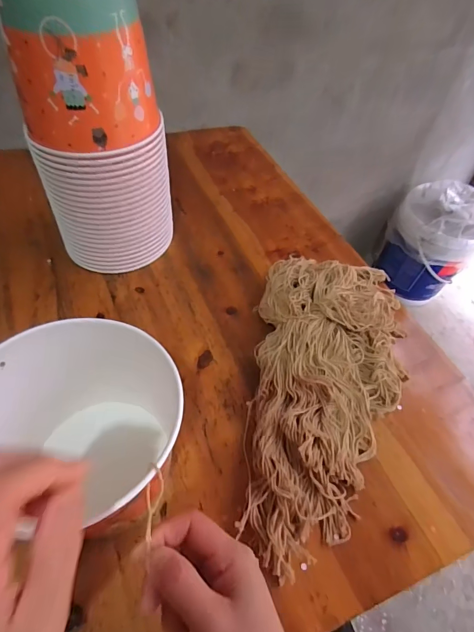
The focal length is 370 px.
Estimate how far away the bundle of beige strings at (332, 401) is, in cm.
42.1
